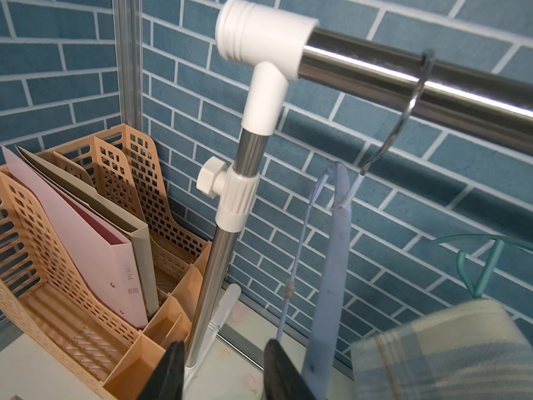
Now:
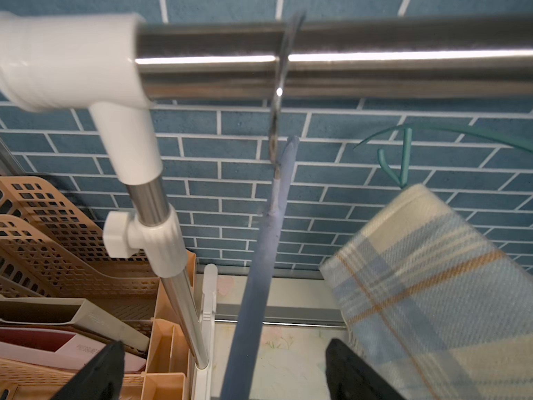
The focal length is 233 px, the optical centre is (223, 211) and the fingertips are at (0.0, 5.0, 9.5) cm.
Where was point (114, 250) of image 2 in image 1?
[202, 182]
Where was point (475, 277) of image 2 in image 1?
out of view
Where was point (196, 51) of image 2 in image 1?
[347, 53]
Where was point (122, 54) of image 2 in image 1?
[299, 40]
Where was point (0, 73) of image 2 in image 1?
[224, 25]
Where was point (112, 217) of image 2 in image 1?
[212, 160]
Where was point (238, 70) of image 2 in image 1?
[377, 77]
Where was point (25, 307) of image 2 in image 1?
[103, 208]
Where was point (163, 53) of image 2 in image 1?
[322, 47]
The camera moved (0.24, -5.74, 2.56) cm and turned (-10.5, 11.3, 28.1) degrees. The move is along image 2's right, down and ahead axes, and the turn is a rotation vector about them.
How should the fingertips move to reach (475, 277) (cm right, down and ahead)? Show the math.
Match in image 1: out of view, so can't triangulate
Depth by eye ≈ 21.1 cm
Right of the camera ≈ 22.9 cm
Down from the camera ≈ 5.5 cm
Offset = (right, down, depth) − fingertips = (22.9, 5.5, 21.1) − (0.0, 5.0, 9.5) = (22.9, 0.5, 11.6) cm
Would the fingertips close on that exact spot? no
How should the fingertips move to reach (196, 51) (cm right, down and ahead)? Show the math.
Match in image 1: (347, 53)
Lens distortion: small
Corrected for the turn = (347, 53) rotated by (10.5, -11.3, -28.1) degrees = (203, -43)
Parallax in y = -43 − 51 = -94 px
Pixels from centre = -43 − 211 = -254 px
Depth = (focal length × move down − pixels from centre × move ahead) ÷ parallax = (233 × (-5.74) − (-254) × 2.56) ÷ (-94) = (-1337.42 − (-650.24)) ÷ (-94) = -687.18 ÷ (-94) = 7.3 cm
Right of the camera ≈ -0.9 cm
Down from the camera ≈ -4.7 cm
Offset = (right, down, depth) − fingertips = (-0.9, -4.7, 7.3) − (0.0, 5.0, 9.5) = (-0.9, -9.7, -2.2) cm
Would the fingertips close on that exact spot? no
